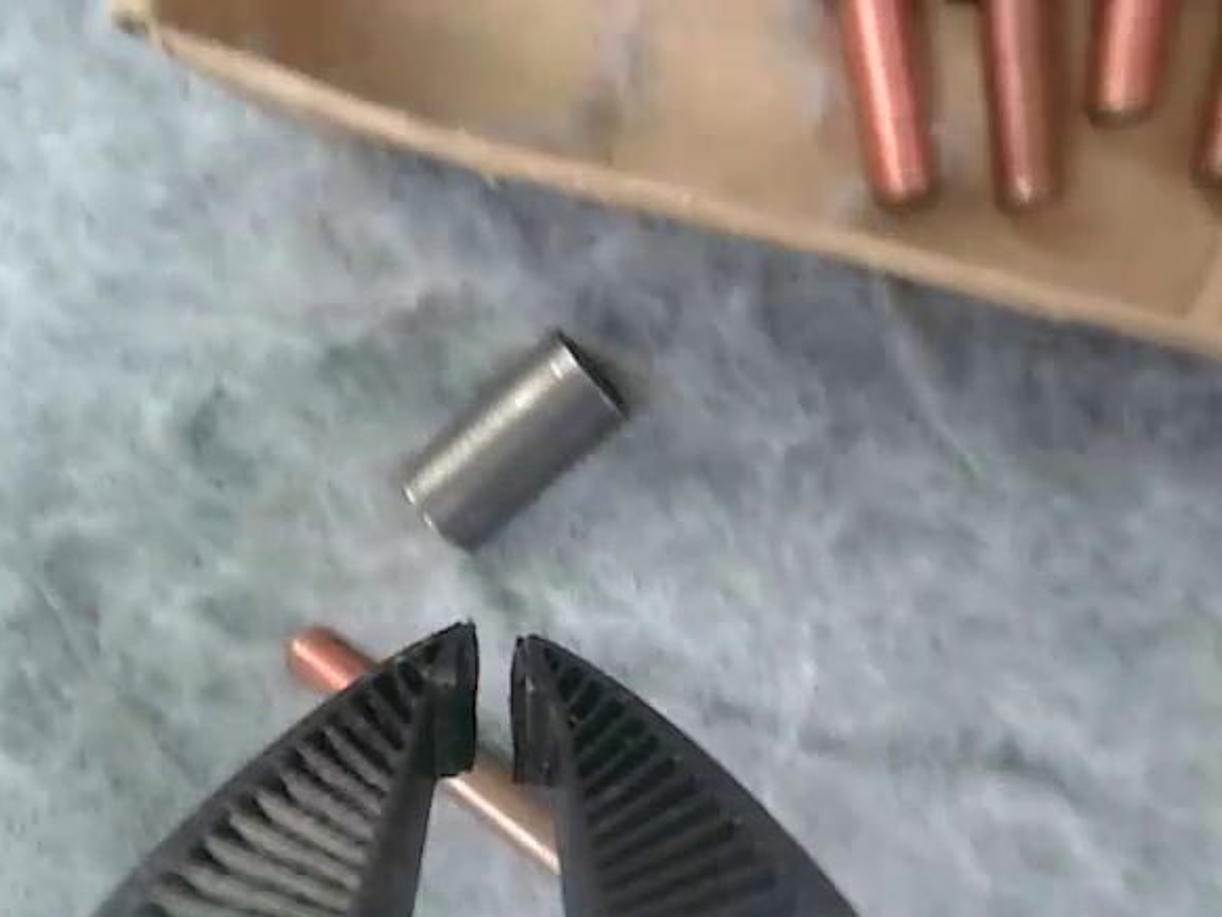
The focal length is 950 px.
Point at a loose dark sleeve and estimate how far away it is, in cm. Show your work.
Pixel: (512, 440)
Endpoints: (478, 394), (552, 480)
Apparent size = sqrt((552 - 478)^2 + (480 - 394)^2) = 113 px
Actual size: about 1.8 cm
Distance = focal length * actual size / apparent size = 950 * 1.8 / 113 = 15.1 cm
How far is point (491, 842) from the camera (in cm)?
16.5
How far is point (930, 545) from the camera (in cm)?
14.6
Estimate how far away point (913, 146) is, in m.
0.13
